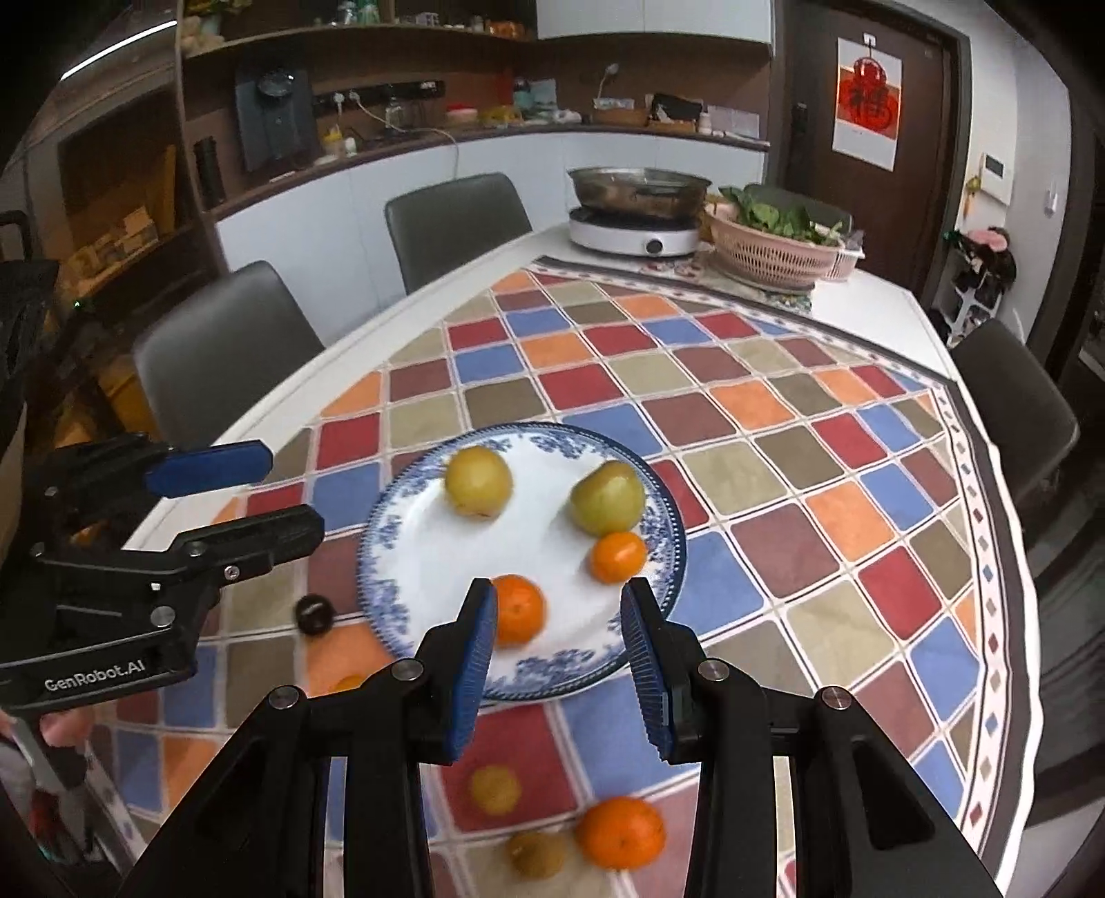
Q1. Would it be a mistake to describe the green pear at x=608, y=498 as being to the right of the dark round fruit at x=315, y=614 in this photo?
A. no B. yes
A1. A.

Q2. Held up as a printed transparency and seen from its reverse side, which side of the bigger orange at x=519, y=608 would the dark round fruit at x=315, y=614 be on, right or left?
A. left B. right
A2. B.

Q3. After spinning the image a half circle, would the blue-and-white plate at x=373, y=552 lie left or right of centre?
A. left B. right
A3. B.

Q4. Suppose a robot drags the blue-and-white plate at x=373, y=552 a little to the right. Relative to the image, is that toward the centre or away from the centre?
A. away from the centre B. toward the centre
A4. B.

